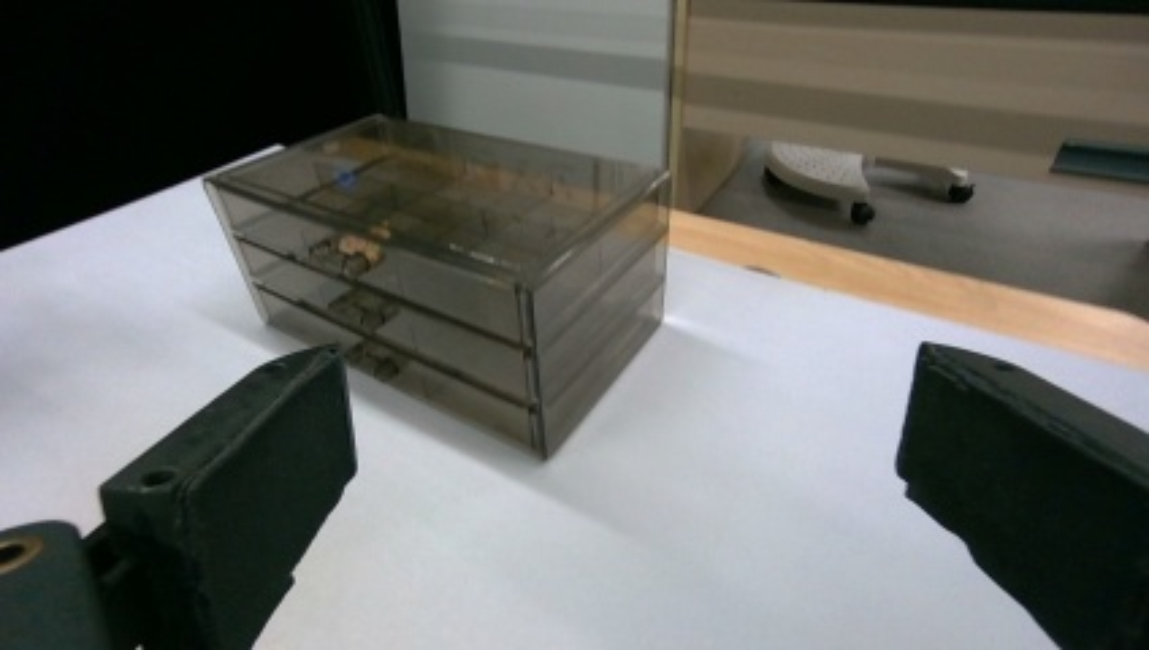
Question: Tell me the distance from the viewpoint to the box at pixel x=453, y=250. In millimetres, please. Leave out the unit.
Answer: 256

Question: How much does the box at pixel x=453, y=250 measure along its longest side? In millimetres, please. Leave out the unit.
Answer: 263

